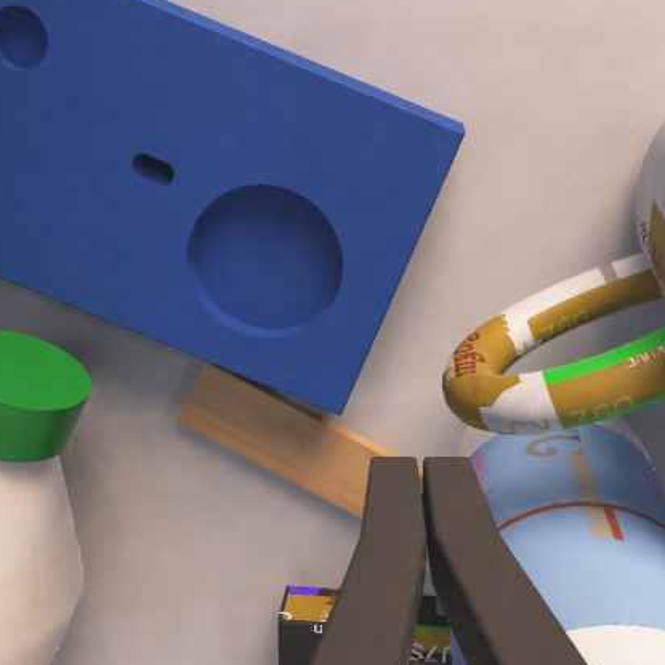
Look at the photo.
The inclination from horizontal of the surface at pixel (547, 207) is 0 deg.
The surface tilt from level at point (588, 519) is 90 deg.
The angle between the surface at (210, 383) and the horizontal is 0 deg.
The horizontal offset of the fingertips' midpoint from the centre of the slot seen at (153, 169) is 7 centimetres.
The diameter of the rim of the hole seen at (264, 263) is 3 centimetres.
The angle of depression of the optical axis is 69 deg.
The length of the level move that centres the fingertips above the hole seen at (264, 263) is 4 centimetres.
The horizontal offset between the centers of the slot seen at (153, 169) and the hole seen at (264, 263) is 3 centimetres.
